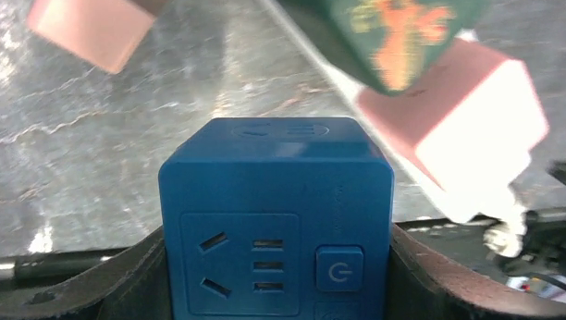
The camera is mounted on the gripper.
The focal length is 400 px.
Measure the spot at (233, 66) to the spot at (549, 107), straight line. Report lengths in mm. The real-world distance between the spot at (233, 66) and the spot at (549, 107) is approximately 289 millimeters.
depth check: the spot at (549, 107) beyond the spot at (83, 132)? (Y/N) Y
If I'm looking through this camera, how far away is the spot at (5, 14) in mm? The range from the camera to the spot at (5, 14) is 172 millimeters.
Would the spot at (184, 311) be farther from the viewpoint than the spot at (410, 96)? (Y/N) N
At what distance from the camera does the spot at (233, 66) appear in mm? The distance between the lens and the spot at (233, 66) is 222 millimeters.
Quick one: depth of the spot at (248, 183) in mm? From the lens, the spot at (248, 183) is about 99 millimeters away.
